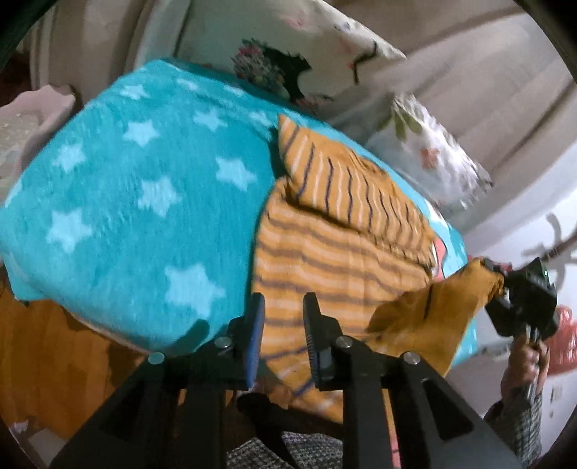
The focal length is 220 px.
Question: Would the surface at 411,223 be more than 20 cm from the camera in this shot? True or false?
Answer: true

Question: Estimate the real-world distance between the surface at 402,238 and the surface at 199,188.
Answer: 35.4 cm

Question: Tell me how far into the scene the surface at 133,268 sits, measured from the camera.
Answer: 17.0 cm

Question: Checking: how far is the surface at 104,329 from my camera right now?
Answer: 13.3 cm

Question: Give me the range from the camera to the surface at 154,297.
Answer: 17.0 cm

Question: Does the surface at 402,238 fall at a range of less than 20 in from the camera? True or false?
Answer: true

